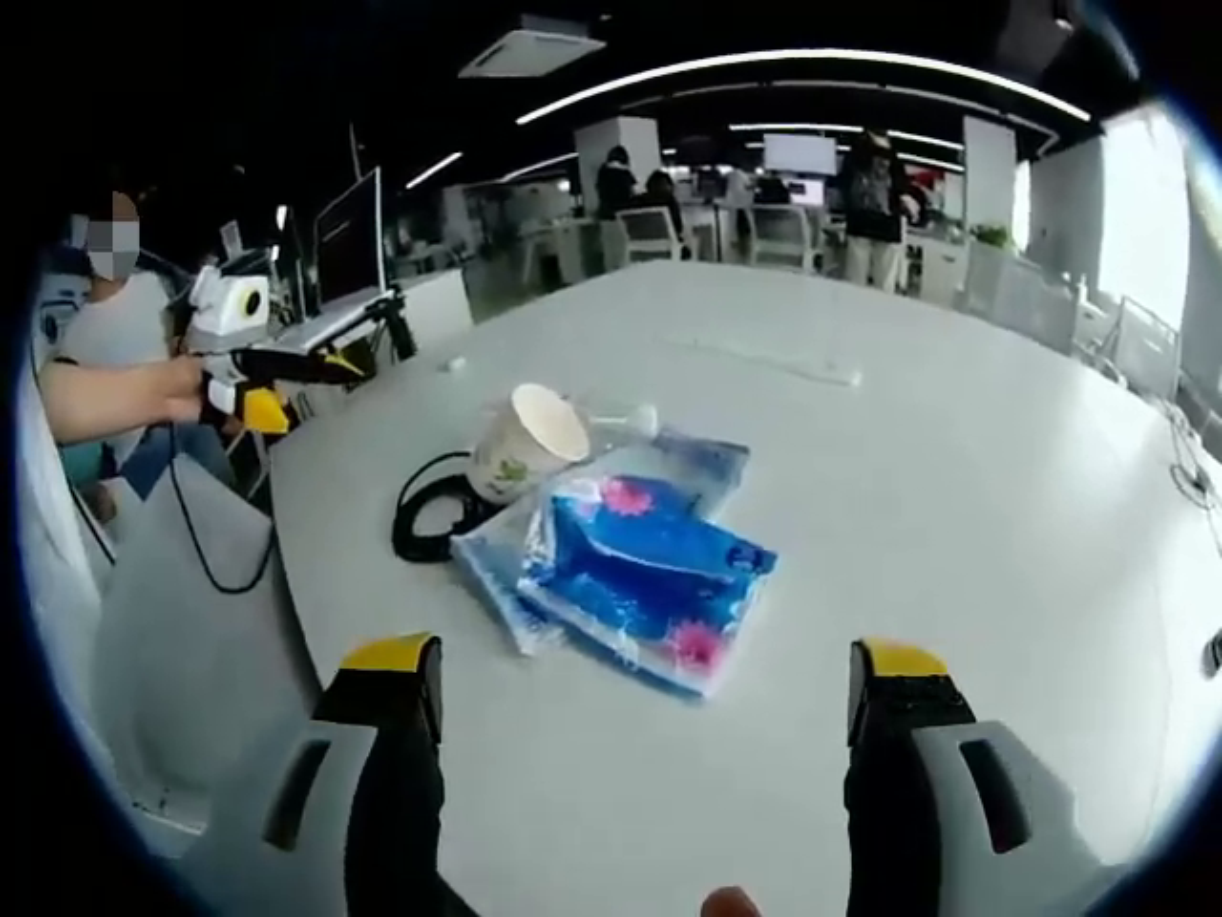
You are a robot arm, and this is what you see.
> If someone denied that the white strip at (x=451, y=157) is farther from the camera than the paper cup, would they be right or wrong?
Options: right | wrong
wrong
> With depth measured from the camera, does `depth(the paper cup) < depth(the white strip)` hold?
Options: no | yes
yes
